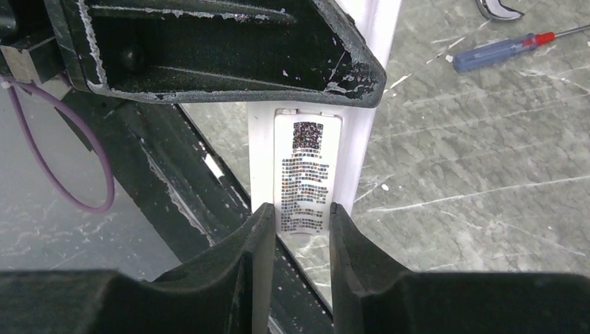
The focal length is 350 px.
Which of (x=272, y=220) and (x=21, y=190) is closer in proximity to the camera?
(x=272, y=220)

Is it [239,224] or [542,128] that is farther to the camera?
[239,224]

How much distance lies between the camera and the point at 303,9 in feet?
0.295

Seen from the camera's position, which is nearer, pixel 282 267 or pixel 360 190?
pixel 360 190

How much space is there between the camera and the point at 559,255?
0.341m

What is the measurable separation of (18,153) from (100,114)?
0.135m

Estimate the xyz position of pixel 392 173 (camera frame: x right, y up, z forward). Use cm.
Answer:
(10.3, -0.7, 35.8)

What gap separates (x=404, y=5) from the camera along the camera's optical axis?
318 mm

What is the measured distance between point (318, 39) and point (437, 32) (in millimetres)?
273

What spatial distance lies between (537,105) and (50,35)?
37.0 cm

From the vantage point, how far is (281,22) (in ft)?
0.302

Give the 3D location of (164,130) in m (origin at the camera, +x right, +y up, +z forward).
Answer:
(-0.147, 0.042, 0.399)

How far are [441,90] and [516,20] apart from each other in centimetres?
8.9

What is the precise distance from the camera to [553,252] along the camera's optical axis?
0.341 metres

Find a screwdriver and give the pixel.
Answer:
(513, 48)

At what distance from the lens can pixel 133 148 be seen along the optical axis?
0.410 meters

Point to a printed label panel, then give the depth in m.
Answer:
(308,174), 0.138 m

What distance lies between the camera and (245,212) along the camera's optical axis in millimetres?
403

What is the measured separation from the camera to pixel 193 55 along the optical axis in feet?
0.335

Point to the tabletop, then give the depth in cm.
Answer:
(489, 174), 33.7 cm
